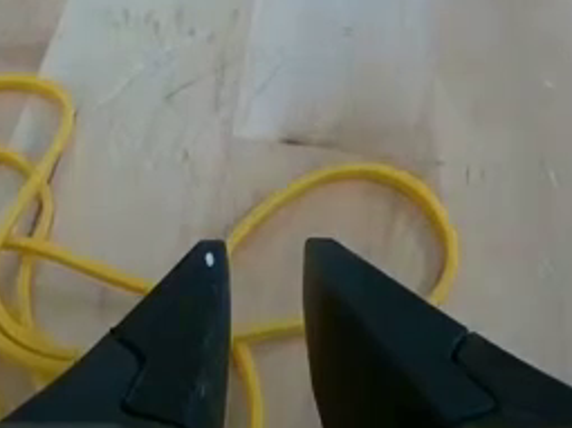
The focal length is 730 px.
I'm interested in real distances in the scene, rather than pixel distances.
(1) Measure how far the spot at pixel 519,252 and the spot at pixel 344,335 are from each other. No need to be exact. Say it as you would aloud.
Solution: Sixty-nine millimetres
(2) What's the z-distance of the spot at pixel 198,220 from the camera? No need to be exact. Say it as you would aloud.
Solution: One hundred forty-five millimetres
(3) Tell me how far into the scene the spot at pixel 146,283 sits, measured from the camera. No need to be exact. Say it as you would aloud.
Solution: One hundred thirty-five millimetres
(4) I need to know which is nearer the camera, the spot at pixel 344,335 or the spot at pixel 534,115.
Solution: The spot at pixel 344,335
(5) What distance separates the spot at pixel 519,252 from the camera? No need to be exact. Say it as you would aloud.
Solution: One hundred forty-eight millimetres
(6) Tell me the distance from the viewpoint to the spot at pixel 133,281. No need to be exact. Say it as you would aloud.
Solution: One hundred thirty-four millimetres
